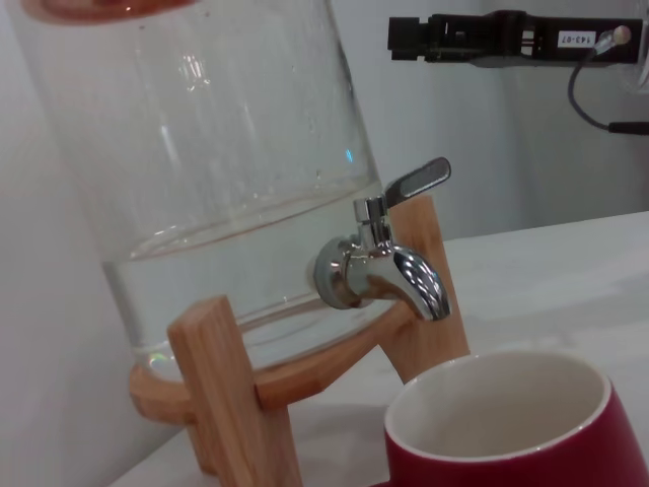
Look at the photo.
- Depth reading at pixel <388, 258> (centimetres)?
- Around 25.4 centimeters.
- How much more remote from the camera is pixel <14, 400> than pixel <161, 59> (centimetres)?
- Around 13.3 centimeters.
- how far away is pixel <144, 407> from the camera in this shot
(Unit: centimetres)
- Around 28.7 centimeters.
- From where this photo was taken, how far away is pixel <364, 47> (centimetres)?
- Around 81.8 centimeters.
